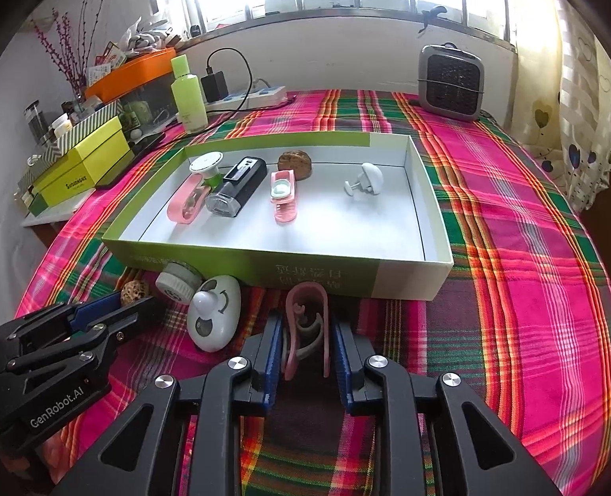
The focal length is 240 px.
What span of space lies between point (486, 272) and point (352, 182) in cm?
13.3

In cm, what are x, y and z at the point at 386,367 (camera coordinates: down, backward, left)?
(4.1, -7.3, -2.8)

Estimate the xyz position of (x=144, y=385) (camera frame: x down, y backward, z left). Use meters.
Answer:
(0.083, -0.107, 0.098)

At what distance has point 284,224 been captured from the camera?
0.180 meters

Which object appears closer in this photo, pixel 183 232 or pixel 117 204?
pixel 183 232

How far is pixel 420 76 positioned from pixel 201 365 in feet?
1.588

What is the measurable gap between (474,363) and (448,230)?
10.0 centimetres

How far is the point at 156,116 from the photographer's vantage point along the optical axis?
50.1 cm

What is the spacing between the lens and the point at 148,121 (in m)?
0.487

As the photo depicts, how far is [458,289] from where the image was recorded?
0.129 m

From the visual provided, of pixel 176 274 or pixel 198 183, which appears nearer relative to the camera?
pixel 176 274

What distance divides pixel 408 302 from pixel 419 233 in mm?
55

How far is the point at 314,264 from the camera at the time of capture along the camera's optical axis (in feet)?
0.382

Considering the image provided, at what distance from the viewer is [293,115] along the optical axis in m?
0.355

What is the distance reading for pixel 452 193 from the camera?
18.7cm

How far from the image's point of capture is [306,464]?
79mm

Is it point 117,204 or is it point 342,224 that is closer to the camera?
point 342,224

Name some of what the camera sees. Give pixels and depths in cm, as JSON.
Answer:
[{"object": "pink clip", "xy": [308, 326], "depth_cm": 11.9}]
